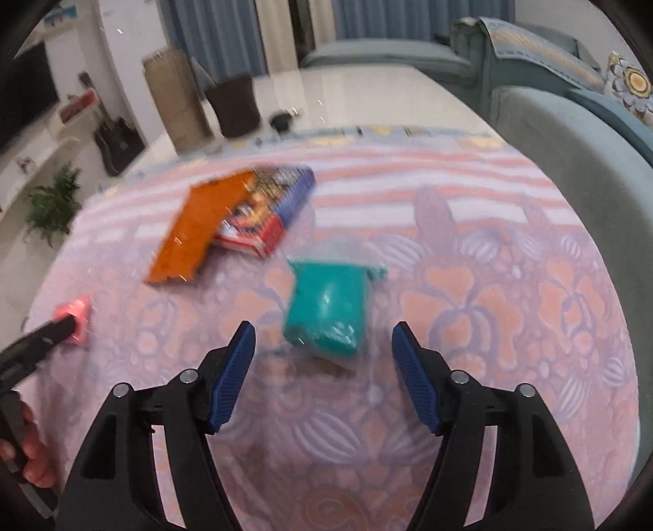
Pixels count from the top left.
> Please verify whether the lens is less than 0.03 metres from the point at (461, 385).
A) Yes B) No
B)
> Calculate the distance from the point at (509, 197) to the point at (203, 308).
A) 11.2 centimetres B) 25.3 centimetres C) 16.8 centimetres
B)
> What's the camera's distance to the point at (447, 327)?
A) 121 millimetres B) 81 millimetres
A)
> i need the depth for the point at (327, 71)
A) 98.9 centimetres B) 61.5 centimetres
B)
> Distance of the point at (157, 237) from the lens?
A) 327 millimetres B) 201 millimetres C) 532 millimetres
B)
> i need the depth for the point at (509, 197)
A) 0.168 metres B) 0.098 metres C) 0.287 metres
A)
